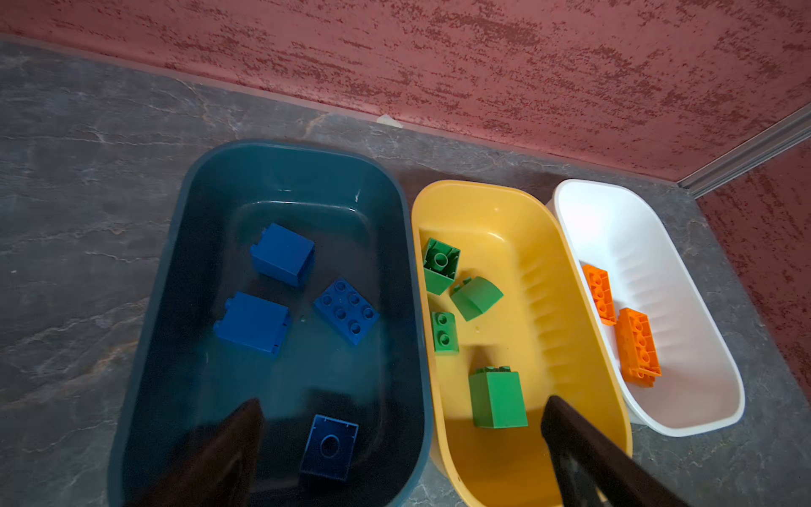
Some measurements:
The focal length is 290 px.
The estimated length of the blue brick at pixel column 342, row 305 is 4.8 cm.
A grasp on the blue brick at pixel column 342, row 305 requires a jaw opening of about 3.3 cm.
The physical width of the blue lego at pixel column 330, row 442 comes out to 3.1 cm.
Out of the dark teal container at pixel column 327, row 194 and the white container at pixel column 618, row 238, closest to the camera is the dark teal container.
